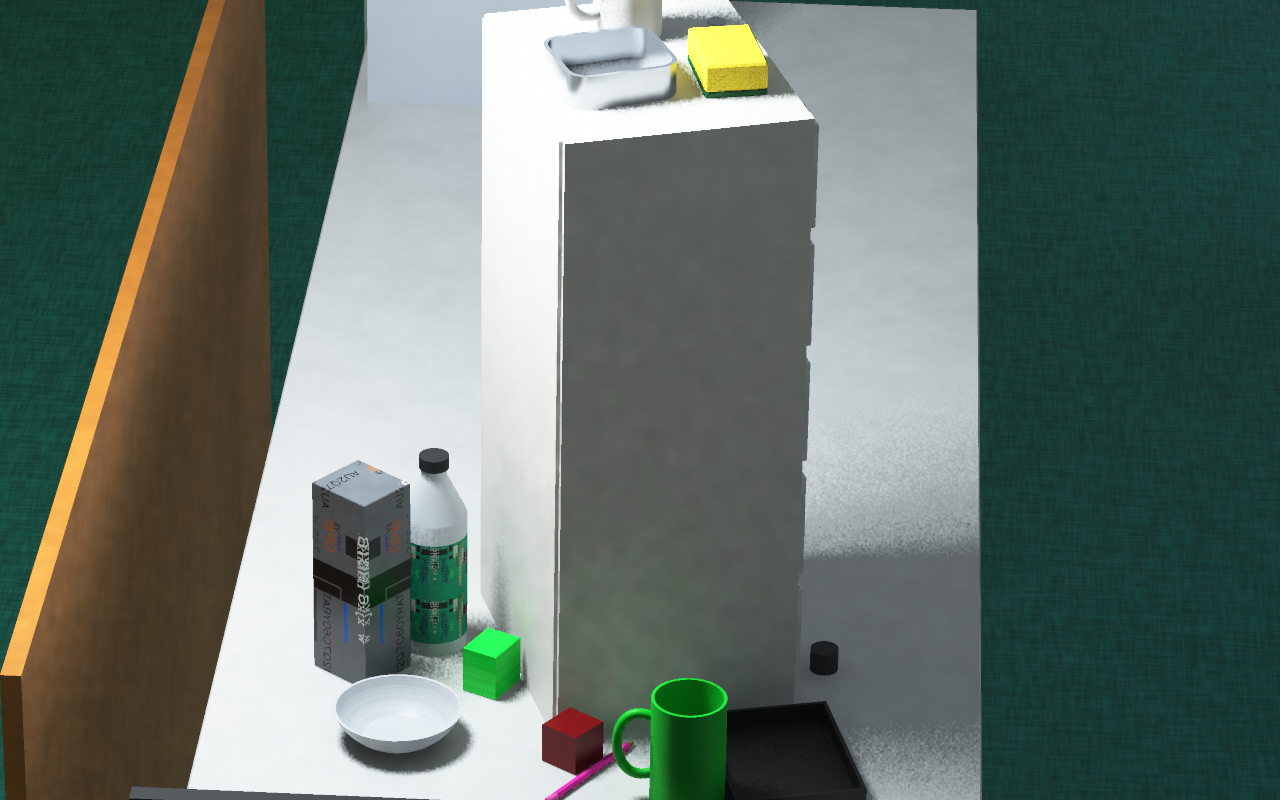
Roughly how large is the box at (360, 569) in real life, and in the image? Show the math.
Real size ≈ 21.7 cm
Edges: (360, 461), (362, 679)
Size in pixels = √((362 − 360)² + (679 − 461)²) = 218 px
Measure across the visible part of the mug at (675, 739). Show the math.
Real size ≈ 11.0 cm
Edges: (612, 739), (725, 739)
Size in pixels = 725 − 612 = 113 px
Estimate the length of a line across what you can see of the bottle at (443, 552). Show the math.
Real size ≈ 5.6 cm
Edges: (410, 552), (466, 552)
Size in pixels = 466 − 410 = 56 px
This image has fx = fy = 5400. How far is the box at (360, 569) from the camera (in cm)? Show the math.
Depth = focal length × real size / size in pixels = 5400 × 21.7 / 218 = 537.5 cm
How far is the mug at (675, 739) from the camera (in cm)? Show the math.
Depth = focal length × real size / size in pixels = 5400 × 11.0 / 113 = 525.7 cm
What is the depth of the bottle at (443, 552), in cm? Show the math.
Depth = focal length × real size / size in pixels = 5400 × 5.6 / 56 = 540.0 cm
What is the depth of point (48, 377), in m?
7.92
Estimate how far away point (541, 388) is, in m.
5.16
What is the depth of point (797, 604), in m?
5.30
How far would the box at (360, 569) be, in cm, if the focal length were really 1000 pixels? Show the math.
Depth = focal length × real size / size in pixels = 1000 × 21.7 / 218 = 99.5 cm
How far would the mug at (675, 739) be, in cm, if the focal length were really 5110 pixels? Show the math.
Depth = focal length × real size / size in pixels = 5110 × 11.0 / 113 = 497.4 cm
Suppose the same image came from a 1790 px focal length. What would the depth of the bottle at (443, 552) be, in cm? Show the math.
Depth = focal length × real size / size in pixels = 1790 × 5.6 / 56 = 179.0 cm
